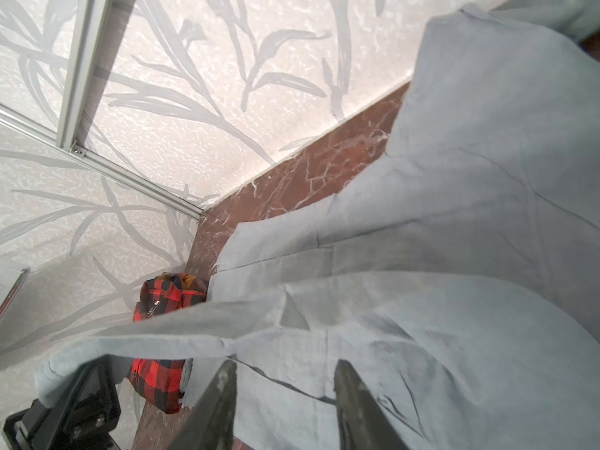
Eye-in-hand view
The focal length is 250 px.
- distance camera the spot at (17, 354)
Give it in centimetres. Answer in JSON.
- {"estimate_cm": 50.6}
- Distance of the spot at (288, 384) from the lens? Give it in centimetres. Answer in JSON.
- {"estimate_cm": 32.8}
- Okay, the spot at (328, 350) versus the spot at (327, 77): which one's closer to the camera? Answer in JSON.
- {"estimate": "spot at (328, 350)"}
